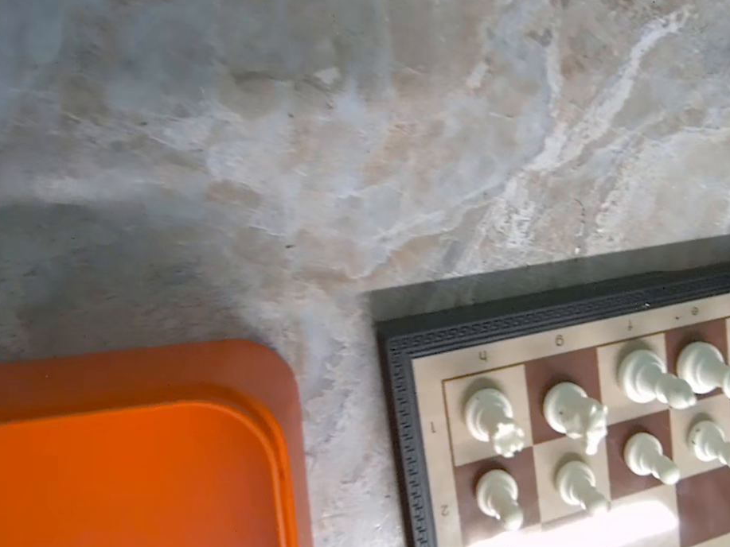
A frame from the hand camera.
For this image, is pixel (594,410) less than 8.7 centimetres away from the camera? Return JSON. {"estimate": false}
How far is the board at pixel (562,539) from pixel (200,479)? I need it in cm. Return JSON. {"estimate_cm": 13.7}
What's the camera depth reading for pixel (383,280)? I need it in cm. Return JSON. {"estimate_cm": 20.7}
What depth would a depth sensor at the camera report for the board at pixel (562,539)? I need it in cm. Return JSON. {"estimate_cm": 20.2}
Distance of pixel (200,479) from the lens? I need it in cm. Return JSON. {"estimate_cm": 20.7}
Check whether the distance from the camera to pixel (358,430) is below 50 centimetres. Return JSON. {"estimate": true}
